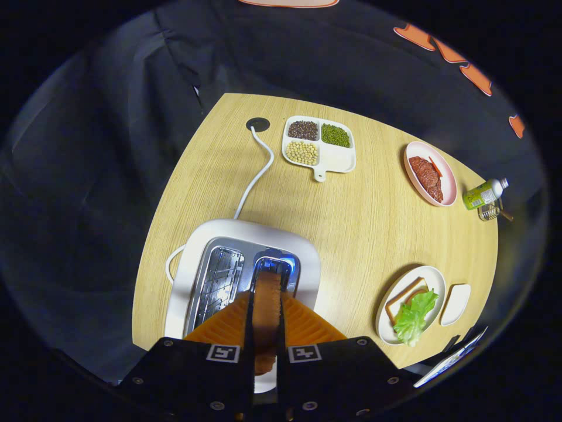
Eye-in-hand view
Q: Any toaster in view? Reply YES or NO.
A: YES
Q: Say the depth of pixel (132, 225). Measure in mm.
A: 589 mm
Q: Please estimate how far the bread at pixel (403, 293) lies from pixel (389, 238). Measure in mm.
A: 129 mm
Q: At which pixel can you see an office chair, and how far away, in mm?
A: I don't see the office chair anywhere in the frame.
